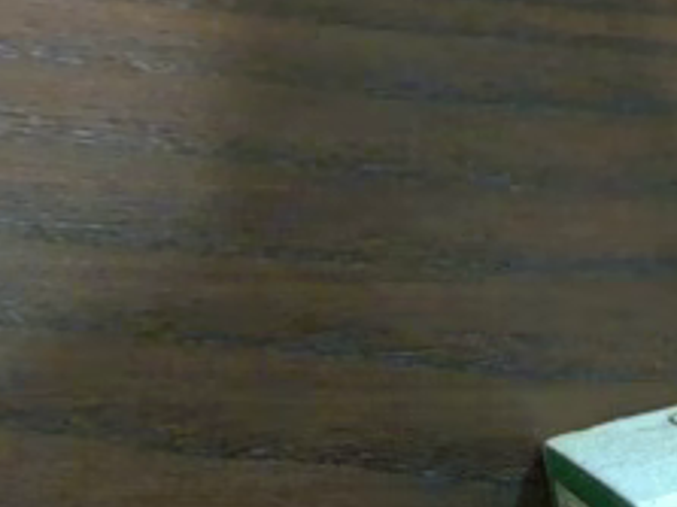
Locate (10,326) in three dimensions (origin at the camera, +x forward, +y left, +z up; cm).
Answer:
(9.3, 2.8, -0.6)

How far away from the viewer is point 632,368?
98 millimetres

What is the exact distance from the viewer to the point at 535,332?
9.7 cm

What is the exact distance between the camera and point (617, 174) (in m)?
0.098

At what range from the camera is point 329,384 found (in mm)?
96

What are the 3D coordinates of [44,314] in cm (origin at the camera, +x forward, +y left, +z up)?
(9.4, 2.5, -0.5)

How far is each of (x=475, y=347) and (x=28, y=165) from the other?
44mm

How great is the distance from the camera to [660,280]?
0.098 metres

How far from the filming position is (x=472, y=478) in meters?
0.097

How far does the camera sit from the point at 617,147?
0.321 ft

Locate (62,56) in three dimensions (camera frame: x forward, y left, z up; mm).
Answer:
(94, 24, 18)

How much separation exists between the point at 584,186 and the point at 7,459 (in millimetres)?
59

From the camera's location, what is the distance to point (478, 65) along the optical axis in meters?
0.097

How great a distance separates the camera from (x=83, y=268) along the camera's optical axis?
94 mm

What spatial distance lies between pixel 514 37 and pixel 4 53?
0.047 meters
